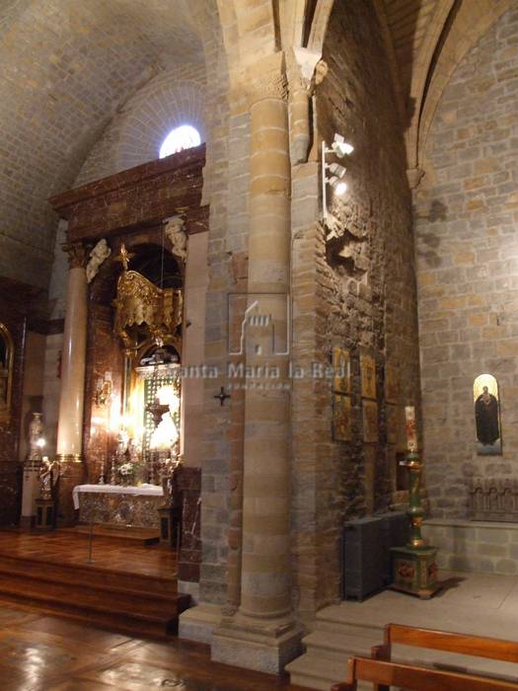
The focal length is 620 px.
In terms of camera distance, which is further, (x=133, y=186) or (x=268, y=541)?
(x=133, y=186)

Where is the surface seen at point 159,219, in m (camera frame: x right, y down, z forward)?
(-1.74, -2.19, 10.78)

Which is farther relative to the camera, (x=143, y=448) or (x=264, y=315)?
(x=143, y=448)

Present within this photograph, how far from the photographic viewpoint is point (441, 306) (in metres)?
9.51

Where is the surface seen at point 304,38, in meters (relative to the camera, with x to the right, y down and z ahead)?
(0.47, -3.21, 6.46)

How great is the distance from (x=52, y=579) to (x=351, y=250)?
5.29m

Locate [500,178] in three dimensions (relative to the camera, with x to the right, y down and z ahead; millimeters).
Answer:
(3638, -2517, 9305)

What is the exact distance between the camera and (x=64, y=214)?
1216 centimetres

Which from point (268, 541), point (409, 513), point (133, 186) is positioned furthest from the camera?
point (133, 186)

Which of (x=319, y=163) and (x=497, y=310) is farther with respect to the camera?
(x=497, y=310)

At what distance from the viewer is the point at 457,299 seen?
30.9ft

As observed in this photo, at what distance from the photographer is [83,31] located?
1176 centimetres

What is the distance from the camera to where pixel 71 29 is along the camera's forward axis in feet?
38.2

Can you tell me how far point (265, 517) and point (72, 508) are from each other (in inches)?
270

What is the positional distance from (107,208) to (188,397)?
522 centimetres

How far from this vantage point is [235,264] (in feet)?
21.2

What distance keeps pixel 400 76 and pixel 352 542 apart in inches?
287

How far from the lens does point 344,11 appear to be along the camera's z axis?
7.82 meters

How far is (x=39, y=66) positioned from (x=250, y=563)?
34.5ft

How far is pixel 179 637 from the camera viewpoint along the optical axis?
6086mm

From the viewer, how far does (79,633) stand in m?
6.14

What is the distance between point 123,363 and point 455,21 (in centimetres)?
846

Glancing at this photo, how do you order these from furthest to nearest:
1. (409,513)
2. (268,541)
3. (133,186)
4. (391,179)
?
(133,186)
(391,179)
(409,513)
(268,541)
